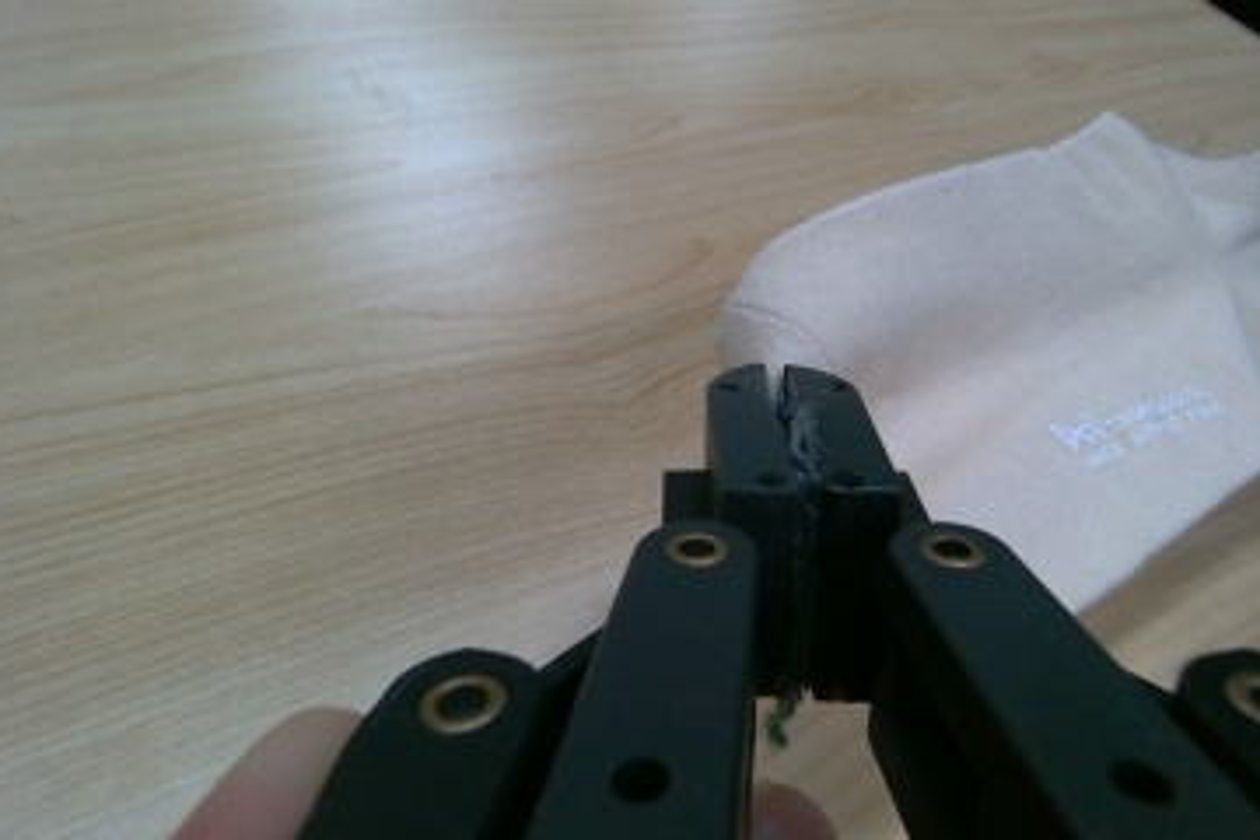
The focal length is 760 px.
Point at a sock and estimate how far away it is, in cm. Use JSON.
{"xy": [1083, 327], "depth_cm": 14.6}
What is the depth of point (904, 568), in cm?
7.0
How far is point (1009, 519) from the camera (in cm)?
11.0
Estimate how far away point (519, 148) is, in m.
0.239
